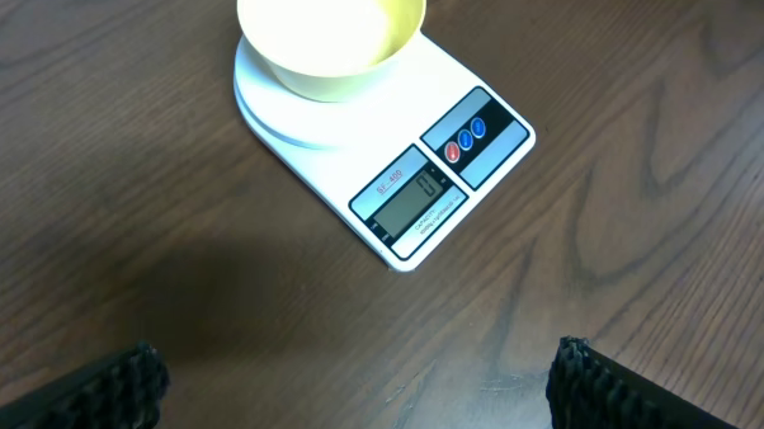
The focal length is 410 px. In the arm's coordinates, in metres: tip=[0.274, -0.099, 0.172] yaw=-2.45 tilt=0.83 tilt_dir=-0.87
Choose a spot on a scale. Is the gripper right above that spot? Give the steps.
Scale: at (401, 152)
Spot straight below the gripper: (359, 378)
Error right in the image ≈ 0.028 m
Error up in the image ≈ 0.150 m
Image right, in the arm's axes = (cos(yaw), sin(yaw)) = (cos(-2.45), sin(-2.45)) = (-0.770, -0.638)
Image up, in the arm's axes = (-sin(yaw), cos(yaw)) = (0.638, -0.770)
Move = error right × image right + error up × image up = 0.028 × (-0.770, -0.638) + 0.150 × (0.638, -0.770) = (0.074, -0.133) m
New position = tip + move = (0.274, -0.099) + (0.074, -0.133) = (0.348, -0.232) m
Distance to move = √(0.074² + (-0.133)²) = 0.152 m
Lined up (within 0.02 m)? 0.152 ≥ 0.02, so no
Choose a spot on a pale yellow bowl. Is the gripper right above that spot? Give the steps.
Pale yellow bowl: at (328, 38)
Spot straight below the gripper: (359, 378)
Error right in the image ≈ -0.026 m
Error up in the image ≈ 0.226 m
Image right, in the arm's axes = (cos(yaw), sin(yaw)) = (cos(-2.45), sin(-2.45)) = (-0.770, -0.638)
Image up, in the arm's axes = (-sin(yaw), cos(yaw)) = (0.638, -0.770)
Move = error right × image right + error up × image up = -0.026 × (-0.770, -0.638) + 0.226 × (0.638, -0.770) = (0.164, -0.157) m
New position = tip + move = (0.274, -0.099) + (0.164, -0.157) = (0.438, -0.256) m
Distance to move = √(0.164² + (-0.157)²) = 0.227 m
Lined up (within 0.02 m)? 0.227 ≥ 0.02, so no
